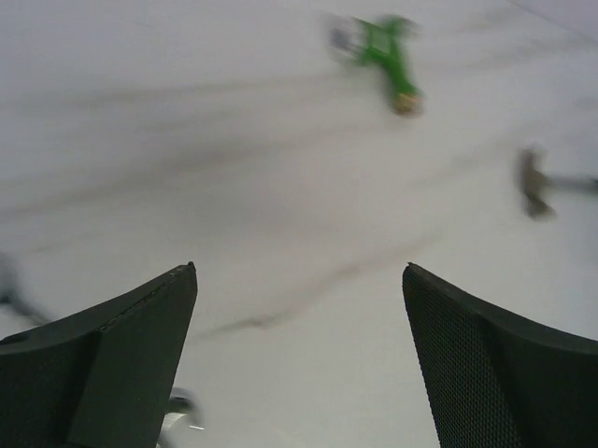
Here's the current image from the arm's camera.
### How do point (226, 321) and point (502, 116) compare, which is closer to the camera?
That would be point (226, 321).

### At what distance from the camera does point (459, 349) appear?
Close to 0.096 m.

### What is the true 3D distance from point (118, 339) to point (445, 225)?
Just about 0.323 m.

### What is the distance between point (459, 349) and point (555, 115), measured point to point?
approx 0.486 m

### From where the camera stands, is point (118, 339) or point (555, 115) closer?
That's point (118, 339).

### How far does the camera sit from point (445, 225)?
Close to 0.350 m.

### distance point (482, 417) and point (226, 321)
Around 0.200 m, point to point.

